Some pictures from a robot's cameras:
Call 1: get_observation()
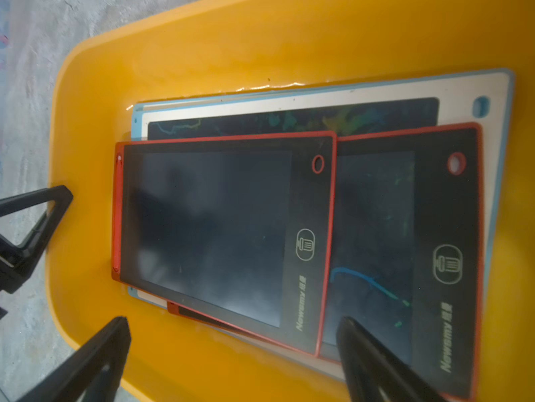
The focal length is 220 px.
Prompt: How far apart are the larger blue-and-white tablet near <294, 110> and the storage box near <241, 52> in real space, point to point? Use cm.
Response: The distance separating the larger blue-and-white tablet near <294, 110> and the storage box near <241, 52> is roughly 5 centimetres.

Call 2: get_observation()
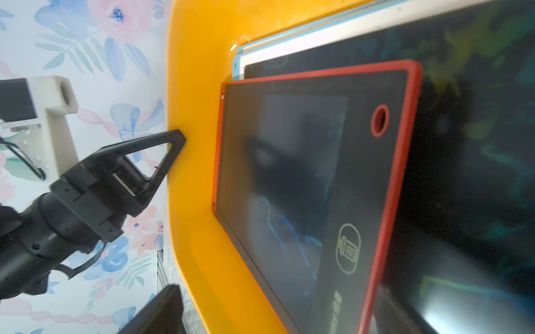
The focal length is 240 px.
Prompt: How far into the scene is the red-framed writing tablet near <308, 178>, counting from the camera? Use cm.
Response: The camera sees the red-framed writing tablet near <308, 178> at a depth of 14 centimetres.

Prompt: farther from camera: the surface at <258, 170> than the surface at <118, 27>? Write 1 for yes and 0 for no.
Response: 0

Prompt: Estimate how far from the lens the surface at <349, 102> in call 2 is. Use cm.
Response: The estimated depth of the surface at <349, 102> in call 2 from the camera is 11 centimetres.

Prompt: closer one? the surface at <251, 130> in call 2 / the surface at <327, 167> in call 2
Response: Of the surface at <327, 167> in call 2 and the surface at <251, 130> in call 2, the one nearer the lens is the surface at <327, 167> in call 2.

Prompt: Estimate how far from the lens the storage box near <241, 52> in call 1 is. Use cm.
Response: Looking through the camera, the storage box near <241, 52> in call 1 is about 15 centimetres away.

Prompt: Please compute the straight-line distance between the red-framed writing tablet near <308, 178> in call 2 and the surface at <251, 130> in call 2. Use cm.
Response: Measured point to point, the red-framed writing tablet near <308, 178> in call 2 and the surface at <251, 130> in call 2 are 8 centimetres apart.

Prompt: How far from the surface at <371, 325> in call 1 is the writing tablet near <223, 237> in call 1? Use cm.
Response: The writing tablet near <223, 237> in call 1 and the surface at <371, 325> in call 1 are 11 centimetres apart.

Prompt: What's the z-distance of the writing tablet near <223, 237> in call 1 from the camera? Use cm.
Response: In camera coordinates, the writing tablet near <223, 237> in call 1 has a depth of 18 centimetres.

